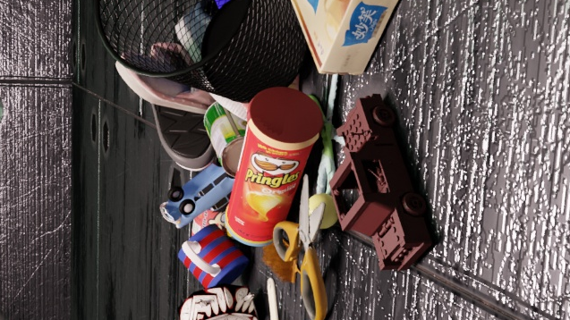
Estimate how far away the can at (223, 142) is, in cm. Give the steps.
Edge pixels: (209, 106), (235, 174)
Actual size parallel to the image plane ≈ 10.2 cm
Size in the image = √((235 − 209)² + (174 − 106)²) = 73 px
Focal length ≈ 820 px
Depth = focal length × actual size ÷ size in the image = 820 × 10.2 ÷ 73 = 114.6 cm
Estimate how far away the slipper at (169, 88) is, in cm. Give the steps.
Edge pixels: (115, 67), (213, 102)
Actual size parallel to the image plane ≈ 15.0 cm
Size in the image = √((213 − 115)² + (102 − 67)²) = 104 px
Depth = focal length × actual size ÷ size in the image = 820 × 15.0 ÷ 104 = 118.3 cm
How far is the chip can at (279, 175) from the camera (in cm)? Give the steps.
Edge pixels: (290, 87), (256, 246)
Actual size parallel to the image plane ≈ 19.7 cm
Size in the image = √((290 − 256)² + (246 − 87)²) = 163 px
Depth = focal length × actual size ÷ size in the image = 820 × 19.7 ÷ 163 = 99.1 cm
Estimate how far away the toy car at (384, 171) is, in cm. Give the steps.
Edge pixels: (350, 110), (406, 268)
Actual size parallel to the image plane ≈ 16.2 cm
Size in the image = √((406 − 350)² + (268 − 110)²) = 168 px
Depth = focal length × actual size ÷ size in the image = 820 × 16.2 ÷ 168 = 79.1 cm
